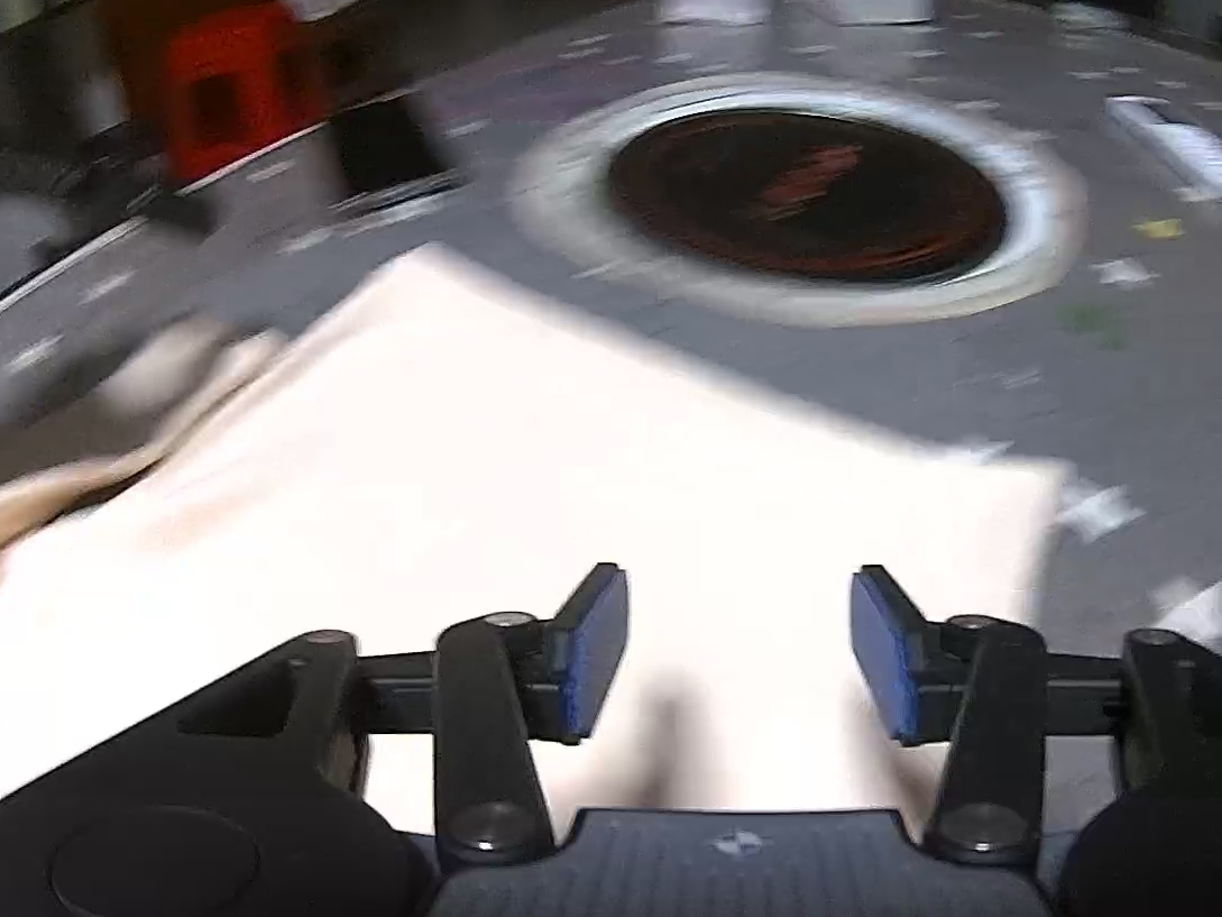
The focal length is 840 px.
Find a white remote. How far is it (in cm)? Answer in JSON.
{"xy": [1188, 148], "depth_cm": 51.0}
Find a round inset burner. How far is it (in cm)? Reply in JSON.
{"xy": [834, 199], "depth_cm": 44.6}
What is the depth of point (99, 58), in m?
1.472
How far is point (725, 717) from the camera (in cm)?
19.8
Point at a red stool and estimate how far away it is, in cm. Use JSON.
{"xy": [241, 88], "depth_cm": 163.4}
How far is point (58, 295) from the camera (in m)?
0.355
